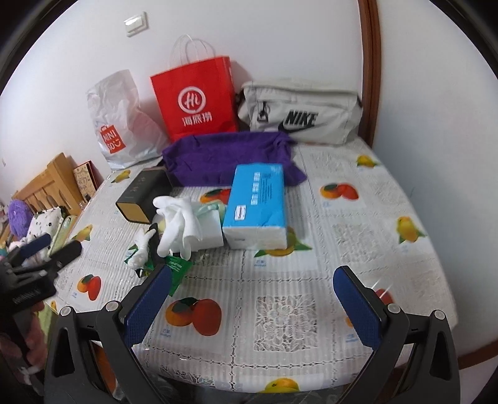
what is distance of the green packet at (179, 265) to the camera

about 24 centimetres

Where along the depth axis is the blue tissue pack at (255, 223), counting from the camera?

about 26 centimetres

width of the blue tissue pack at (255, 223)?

about 8 centimetres

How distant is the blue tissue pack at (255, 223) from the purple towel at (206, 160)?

about 31 centimetres

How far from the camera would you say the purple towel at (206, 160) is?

about 50 centimetres

